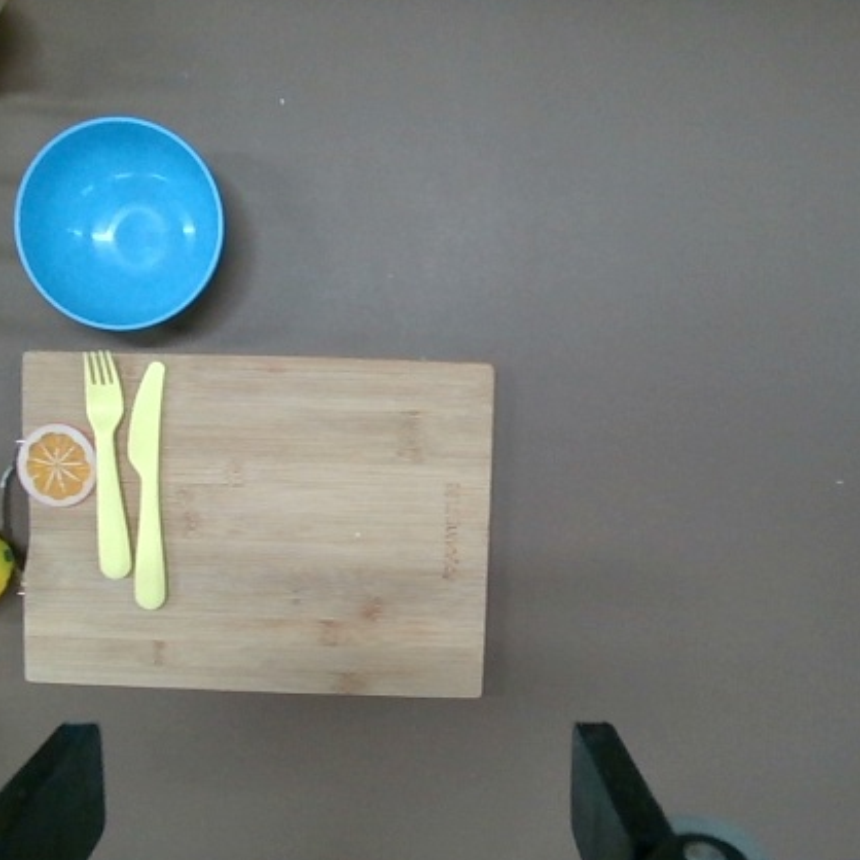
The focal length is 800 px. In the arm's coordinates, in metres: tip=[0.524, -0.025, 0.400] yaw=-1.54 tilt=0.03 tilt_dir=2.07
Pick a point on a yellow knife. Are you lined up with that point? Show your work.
Yellow knife: at (147, 410)
Going straight down, the gripper lands at: (390, 470)
Offset right in the picture: about -0.169 m
Offset up in the picture: about 0.045 m
Picture right, in the arm's axes = (cos(yaw), sin(yaw)) = (cos(-1.54), sin(-1.54)) = (0.031, -1.000)
Picture up, in the arm's axes = (-sin(yaw), cos(yaw)) = (1.000, 0.031)
Move = offset right * picture right + offset up * picture up = -0.169 * (0.031, -1.000) + 0.045 * (1.000, 0.031) = (0.040, 0.170) m
New position = tip + move = (0.524, -0.025) + (0.040, 0.170) = (0.564, 0.145) m
Distance to move = sqrt(0.040^2 + 0.170^2) = 0.175 m
Lined up (within 0.02 m)? 0.175 >= 0.02, so no
